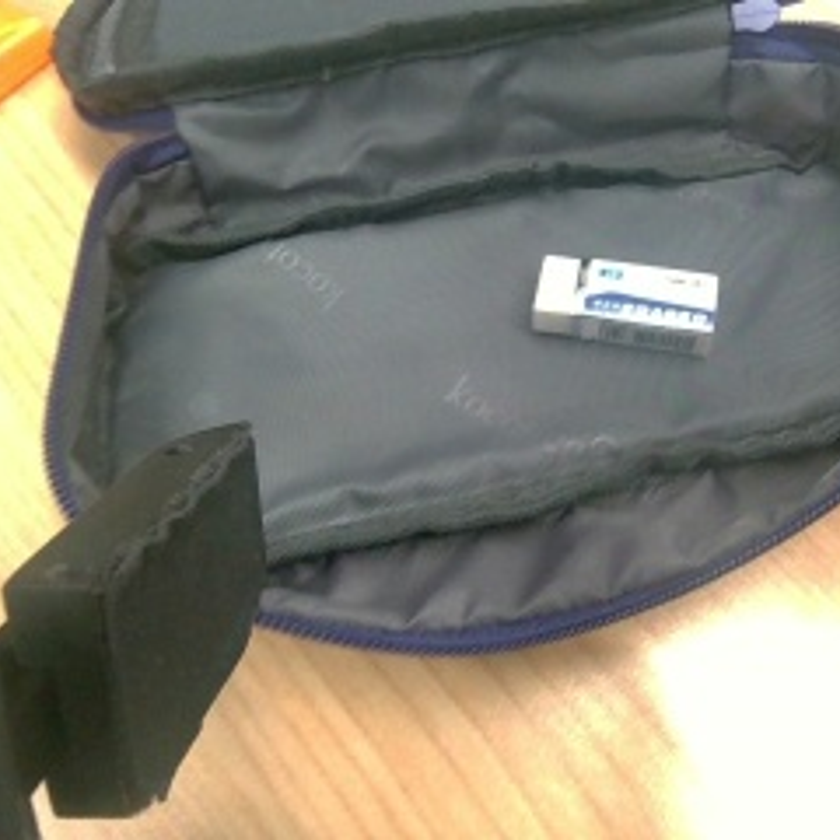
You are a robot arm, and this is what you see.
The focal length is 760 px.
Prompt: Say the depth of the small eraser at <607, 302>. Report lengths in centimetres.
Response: The depth is 18.4 centimetres.

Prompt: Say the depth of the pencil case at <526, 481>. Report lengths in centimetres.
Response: The depth is 16.8 centimetres.

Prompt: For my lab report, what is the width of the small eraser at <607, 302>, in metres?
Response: Around 0.019 metres across.

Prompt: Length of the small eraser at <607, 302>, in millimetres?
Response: It's about 43 millimetres long.

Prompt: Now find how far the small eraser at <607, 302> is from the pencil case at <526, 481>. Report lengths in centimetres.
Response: Straight line: 4.9 centimetres.

